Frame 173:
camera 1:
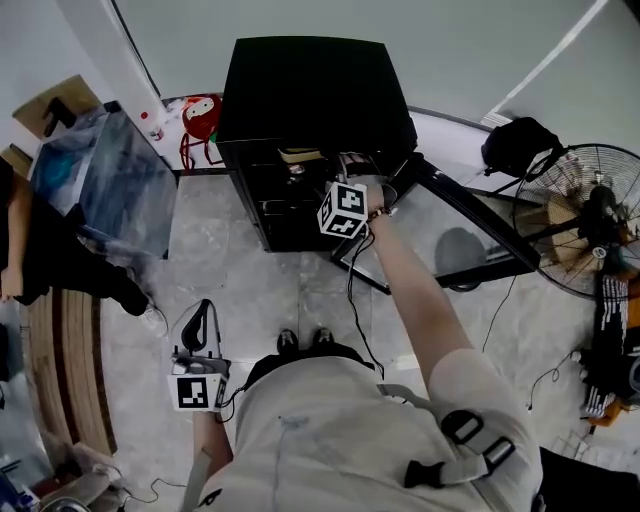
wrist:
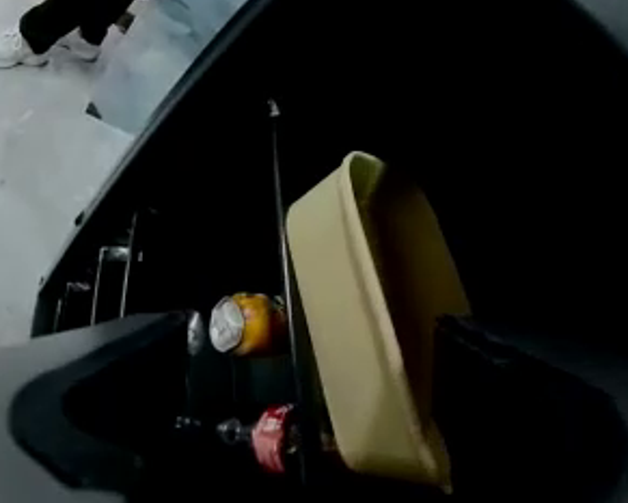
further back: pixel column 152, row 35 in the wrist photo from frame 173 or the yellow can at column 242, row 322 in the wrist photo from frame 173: pixel column 152, row 35 in the wrist photo from frame 173
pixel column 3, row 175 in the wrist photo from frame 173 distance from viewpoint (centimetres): 65.9
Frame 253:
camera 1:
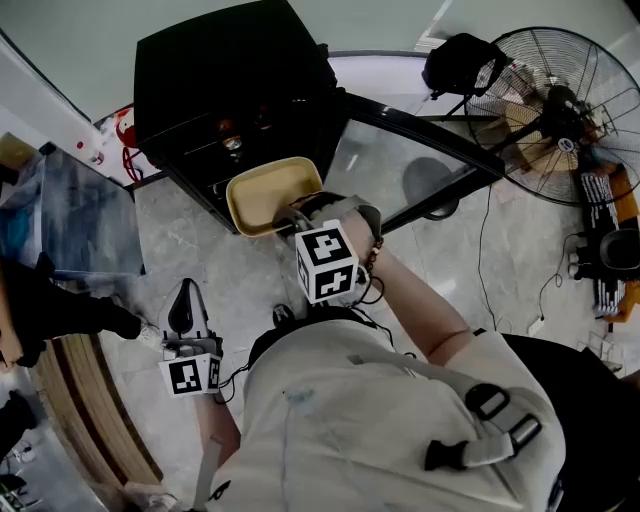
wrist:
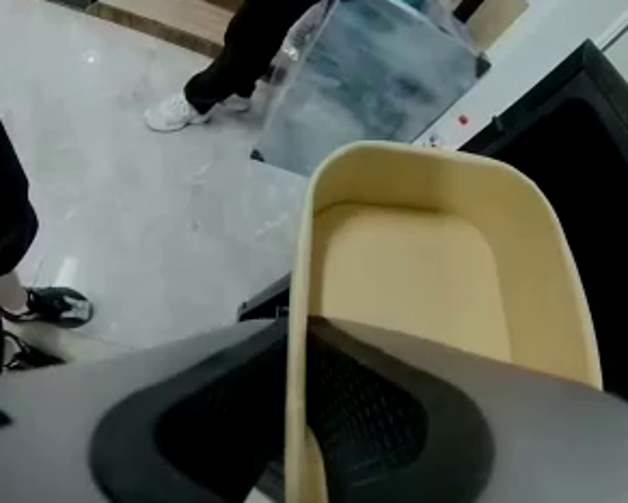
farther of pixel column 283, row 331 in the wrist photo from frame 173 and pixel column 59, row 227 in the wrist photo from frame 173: pixel column 59, row 227 in the wrist photo from frame 173
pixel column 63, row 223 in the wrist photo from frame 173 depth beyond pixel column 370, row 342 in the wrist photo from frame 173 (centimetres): 64.7
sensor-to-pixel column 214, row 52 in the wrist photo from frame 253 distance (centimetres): 126.7
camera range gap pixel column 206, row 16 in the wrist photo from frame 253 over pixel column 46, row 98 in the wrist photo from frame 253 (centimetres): 34.6
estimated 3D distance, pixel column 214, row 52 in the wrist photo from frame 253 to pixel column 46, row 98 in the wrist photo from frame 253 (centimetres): 75.6
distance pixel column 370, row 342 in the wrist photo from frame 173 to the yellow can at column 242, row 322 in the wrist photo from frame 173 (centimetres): 19.5
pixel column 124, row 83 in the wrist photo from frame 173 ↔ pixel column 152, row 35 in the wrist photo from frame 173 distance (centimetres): 20.4
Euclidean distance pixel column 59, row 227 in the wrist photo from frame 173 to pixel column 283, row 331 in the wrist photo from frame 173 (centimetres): 81.0
